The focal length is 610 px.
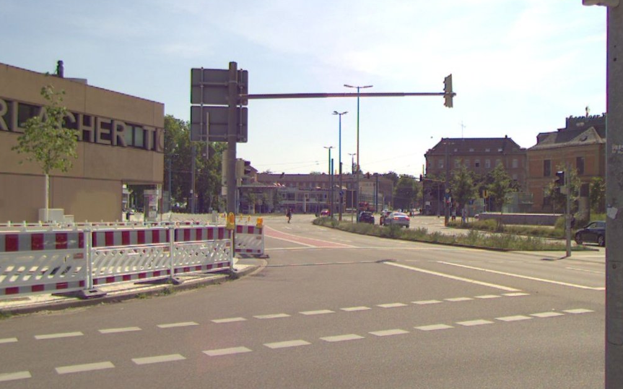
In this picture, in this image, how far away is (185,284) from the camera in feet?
39.0

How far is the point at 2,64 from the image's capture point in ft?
88.4

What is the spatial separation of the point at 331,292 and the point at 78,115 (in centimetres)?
2419

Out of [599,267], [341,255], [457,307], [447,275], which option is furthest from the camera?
[341,255]

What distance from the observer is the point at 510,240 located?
27291mm

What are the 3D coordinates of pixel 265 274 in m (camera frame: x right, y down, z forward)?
(-1.03, 1.76, 13.86)

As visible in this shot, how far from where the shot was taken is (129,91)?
34.4 meters

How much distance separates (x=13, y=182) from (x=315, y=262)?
57.5ft

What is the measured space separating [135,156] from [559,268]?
2572 cm

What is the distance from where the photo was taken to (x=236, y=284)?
475 inches

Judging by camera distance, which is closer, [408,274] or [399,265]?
[408,274]

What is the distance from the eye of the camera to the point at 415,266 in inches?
599

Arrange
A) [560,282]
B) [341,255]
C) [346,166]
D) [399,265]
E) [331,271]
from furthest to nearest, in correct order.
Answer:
[346,166], [341,255], [399,265], [331,271], [560,282]

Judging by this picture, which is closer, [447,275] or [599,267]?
[599,267]

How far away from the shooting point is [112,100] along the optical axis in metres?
33.3

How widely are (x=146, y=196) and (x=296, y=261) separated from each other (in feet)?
110

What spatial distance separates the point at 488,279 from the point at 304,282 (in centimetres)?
378

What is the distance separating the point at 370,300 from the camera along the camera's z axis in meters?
9.75

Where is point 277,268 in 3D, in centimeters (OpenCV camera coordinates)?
(-85, 178, 1521)

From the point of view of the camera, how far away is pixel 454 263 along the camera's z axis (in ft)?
54.1

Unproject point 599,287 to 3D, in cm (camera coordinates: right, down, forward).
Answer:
(149, 46, 316)

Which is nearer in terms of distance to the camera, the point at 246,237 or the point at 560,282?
the point at 560,282

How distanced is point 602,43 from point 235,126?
17.9 m
